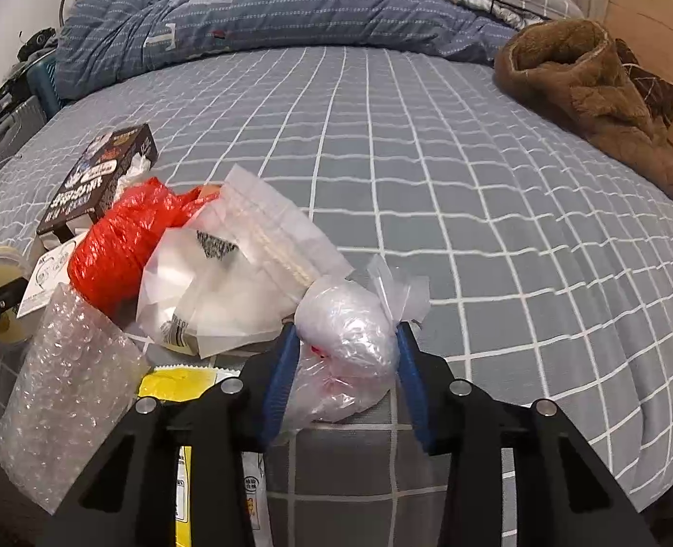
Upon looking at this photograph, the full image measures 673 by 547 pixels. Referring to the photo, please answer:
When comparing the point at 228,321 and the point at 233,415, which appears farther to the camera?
the point at 228,321

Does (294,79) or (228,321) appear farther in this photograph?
(294,79)

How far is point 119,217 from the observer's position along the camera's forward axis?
5.72 inches

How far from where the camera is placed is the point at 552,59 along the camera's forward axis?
0.323m

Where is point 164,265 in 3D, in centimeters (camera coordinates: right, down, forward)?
(-9.7, -0.4, 14.6)

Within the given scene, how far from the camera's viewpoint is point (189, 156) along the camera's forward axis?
27.6cm

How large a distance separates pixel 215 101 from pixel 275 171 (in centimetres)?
26.8

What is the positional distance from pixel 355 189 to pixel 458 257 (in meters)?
0.098

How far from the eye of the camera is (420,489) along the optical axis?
113 mm

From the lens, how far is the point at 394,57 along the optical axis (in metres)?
0.541

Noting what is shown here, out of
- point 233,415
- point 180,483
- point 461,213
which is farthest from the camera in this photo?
point 461,213

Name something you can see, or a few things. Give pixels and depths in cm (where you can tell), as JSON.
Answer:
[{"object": "bed", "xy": [486, 215], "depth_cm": 21.8}, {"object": "yellow wrapper", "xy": [179, 385], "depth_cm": 12.8}, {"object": "knotted clear plastic bag", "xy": [347, 345]}, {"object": "brown fleece garment", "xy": [587, 86]}]

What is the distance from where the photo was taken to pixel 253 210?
0.499ft

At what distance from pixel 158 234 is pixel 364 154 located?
0.196 m

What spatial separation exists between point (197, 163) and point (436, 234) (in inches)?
9.48

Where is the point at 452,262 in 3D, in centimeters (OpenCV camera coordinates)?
(7.9, -0.7, 19.2)

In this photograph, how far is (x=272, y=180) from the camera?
0.789 feet

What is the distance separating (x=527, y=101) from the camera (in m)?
0.385
